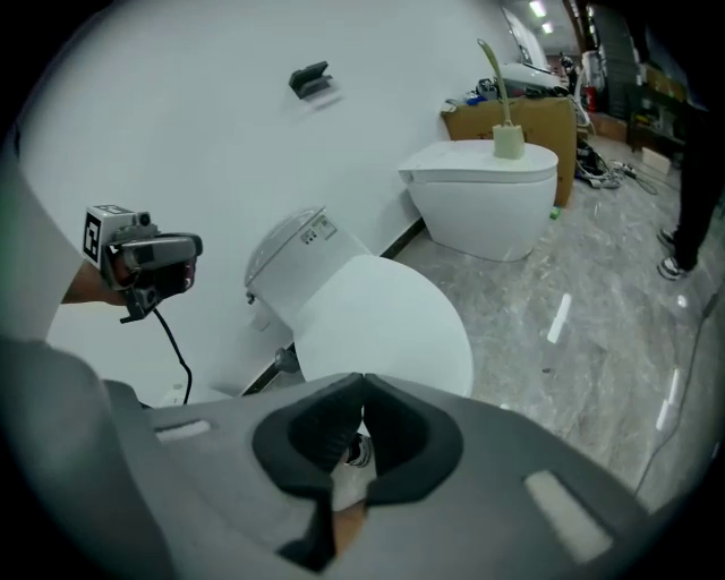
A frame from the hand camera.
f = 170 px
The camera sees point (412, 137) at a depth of 825 mm.
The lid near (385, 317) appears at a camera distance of 346 mm.
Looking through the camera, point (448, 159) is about 589 mm away.
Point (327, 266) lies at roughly 579 mm from the camera.
